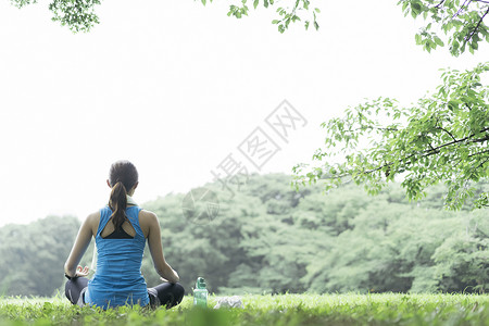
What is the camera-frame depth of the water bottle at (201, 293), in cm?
300.0
